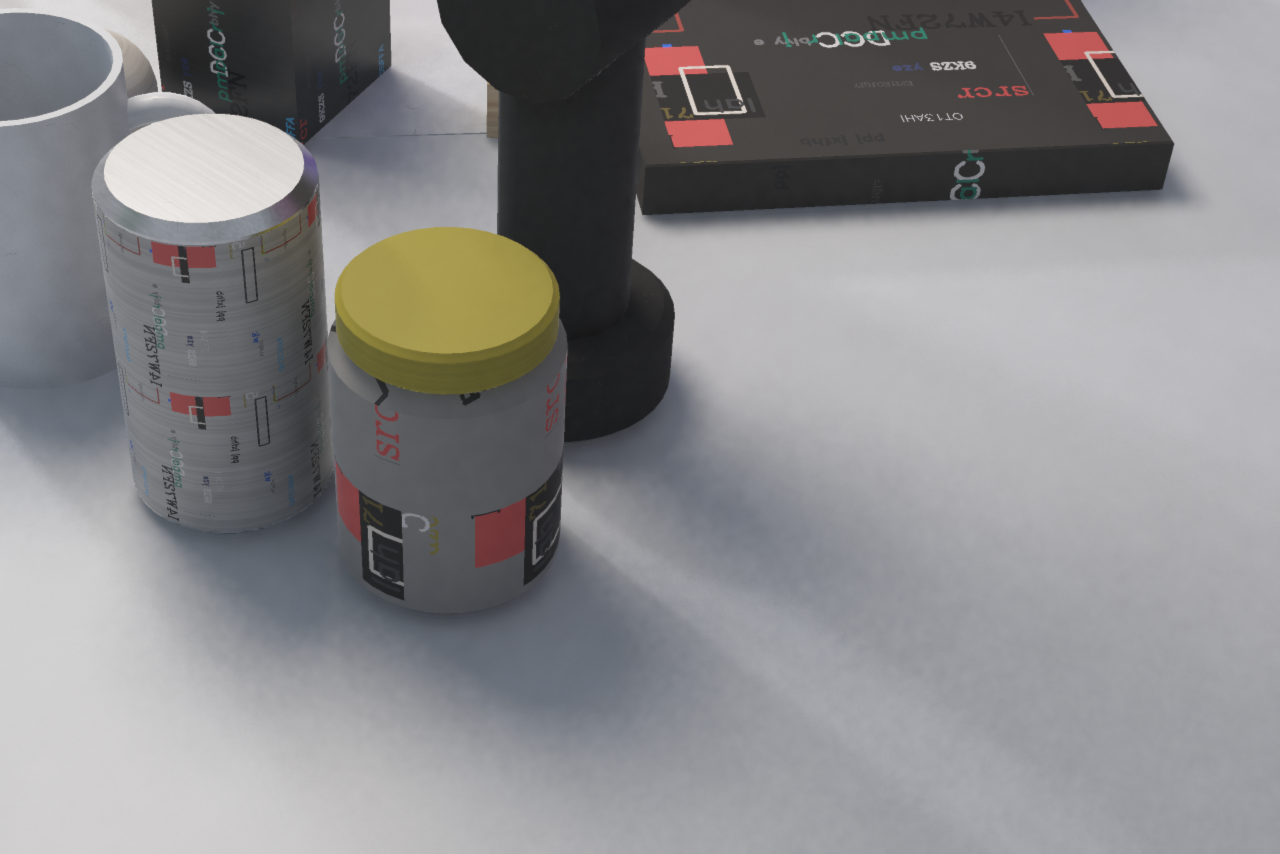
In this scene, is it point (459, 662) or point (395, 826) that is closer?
point (395, 826)

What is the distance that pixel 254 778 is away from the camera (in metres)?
0.584

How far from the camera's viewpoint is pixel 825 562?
66.4cm

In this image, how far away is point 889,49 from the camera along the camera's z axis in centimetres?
87.0

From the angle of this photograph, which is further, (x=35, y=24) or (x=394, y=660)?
(x=35, y=24)

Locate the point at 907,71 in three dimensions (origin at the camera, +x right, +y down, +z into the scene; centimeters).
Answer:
(11.2, -14.9, 85.7)

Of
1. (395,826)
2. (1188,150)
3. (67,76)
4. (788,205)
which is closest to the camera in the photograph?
(395,826)

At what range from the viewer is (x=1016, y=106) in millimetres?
840

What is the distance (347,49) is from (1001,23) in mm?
284

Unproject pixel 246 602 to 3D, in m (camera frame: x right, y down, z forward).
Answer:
(-0.123, 0.055, 0.637)

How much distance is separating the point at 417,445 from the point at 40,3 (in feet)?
1.402

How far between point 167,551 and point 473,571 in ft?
0.346

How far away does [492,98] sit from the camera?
0.832m

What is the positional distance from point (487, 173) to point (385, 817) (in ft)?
1.076

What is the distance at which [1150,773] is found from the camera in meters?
0.604

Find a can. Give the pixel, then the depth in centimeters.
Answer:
[218, 319], 59.8 centimeters

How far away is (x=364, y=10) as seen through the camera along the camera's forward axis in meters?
0.844

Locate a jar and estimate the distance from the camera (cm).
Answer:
(448,418), 57.8 cm

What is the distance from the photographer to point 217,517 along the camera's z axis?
0.649 m
